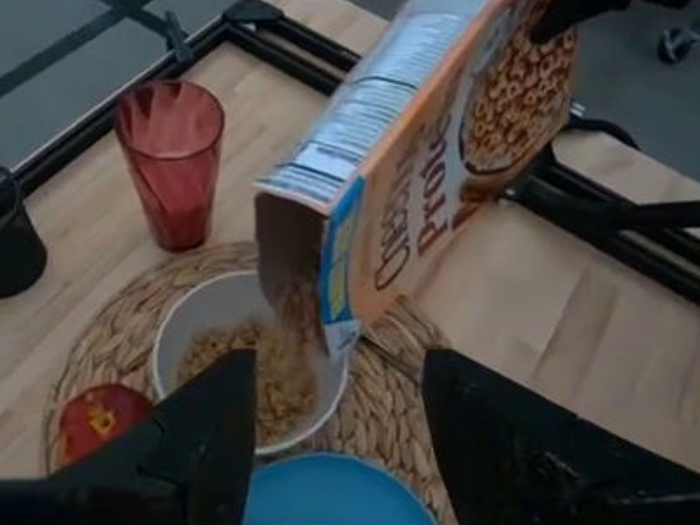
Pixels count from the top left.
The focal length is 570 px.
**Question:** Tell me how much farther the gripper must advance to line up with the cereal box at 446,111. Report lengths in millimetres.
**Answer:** 231 mm

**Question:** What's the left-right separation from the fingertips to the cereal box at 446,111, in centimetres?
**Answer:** 7.2 cm right

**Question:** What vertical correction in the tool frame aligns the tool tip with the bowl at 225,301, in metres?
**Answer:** 0.130 m down

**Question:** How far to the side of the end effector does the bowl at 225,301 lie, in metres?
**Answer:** 0.073 m left

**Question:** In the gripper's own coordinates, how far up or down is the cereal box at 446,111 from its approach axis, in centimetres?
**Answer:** 3.5 cm up

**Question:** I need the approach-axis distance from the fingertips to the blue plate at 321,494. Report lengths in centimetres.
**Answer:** 27.4 cm

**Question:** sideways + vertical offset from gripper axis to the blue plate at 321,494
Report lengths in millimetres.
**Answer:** 9 mm right, 265 mm down

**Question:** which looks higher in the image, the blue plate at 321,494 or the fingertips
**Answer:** the fingertips

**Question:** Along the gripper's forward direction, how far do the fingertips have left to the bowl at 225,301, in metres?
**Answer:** 0.355 m

